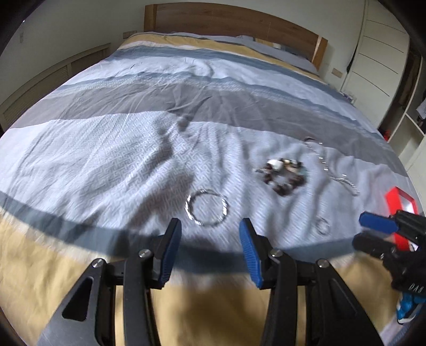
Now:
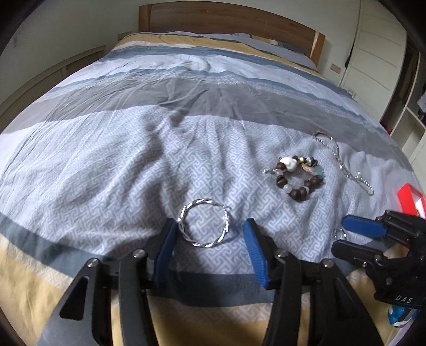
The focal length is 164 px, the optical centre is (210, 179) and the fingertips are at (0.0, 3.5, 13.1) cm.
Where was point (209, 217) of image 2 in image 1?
[210, 203]
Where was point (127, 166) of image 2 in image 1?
[144, 162]
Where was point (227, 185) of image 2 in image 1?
[224, 179]
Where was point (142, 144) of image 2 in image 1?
[155, 146]
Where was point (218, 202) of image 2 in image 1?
[217, 193]
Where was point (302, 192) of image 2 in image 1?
[285, 188]
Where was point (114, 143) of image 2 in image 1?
[131, 143]
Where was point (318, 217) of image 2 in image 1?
[298, 210]
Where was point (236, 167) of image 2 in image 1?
[231, 166]
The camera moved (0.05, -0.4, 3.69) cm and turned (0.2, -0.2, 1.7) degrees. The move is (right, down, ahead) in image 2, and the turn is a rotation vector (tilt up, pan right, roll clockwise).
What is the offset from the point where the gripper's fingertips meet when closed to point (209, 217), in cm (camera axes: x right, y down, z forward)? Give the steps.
Same point in image 1: (210, 203)
Lens distortion: too large to triangulate
Estimated depth ≈ 11.6 cm
Right of the camera = (x - centre x) × depth / focal length = (209 - 210) × 11.6 / 164 = -0.1 cm
Down from the camera = (y - centre y) × depth / focal length = (217 - 179) × 11.6 / 164 = 2.7 cm
From the fingertips = (right, down, depth) - fingertips = (-0.1, 2.7, 11.6) - (0.0, 3.5, 13.1) = (-0.1, -0.8, -1.5) cm
Would closing now pinch that exact spot? maybe
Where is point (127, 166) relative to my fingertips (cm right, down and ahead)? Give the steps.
Same point in image 1: (144, 162)
Lens distortion: too large to triangulate
Estimated depth ≈ 12.7 cm
Right of the camera ≈ -7.1 cm
Down from the camera ≈ -1.1 cm
From the fingertips = (right, down, depth) - fingertips = (-7.1, -1.1, 12.7) - (0.0, 3.5, 13.1) = (-7.1, -4.6, -0.4) cm
Would closing now pinch that exact spot? no
